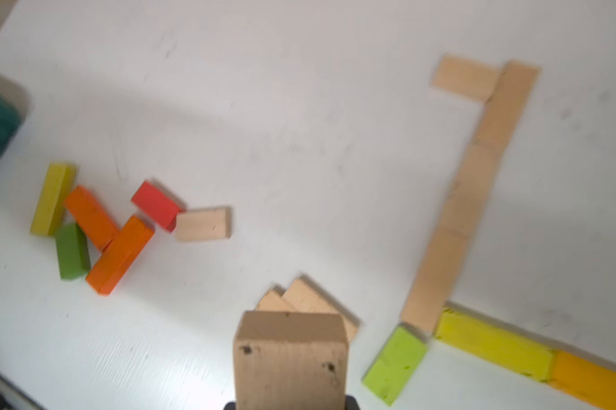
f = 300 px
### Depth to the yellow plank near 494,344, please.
around 263 millimetres

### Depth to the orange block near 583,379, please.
around 245 millimetres

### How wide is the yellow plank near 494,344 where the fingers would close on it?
around 29 millimetres

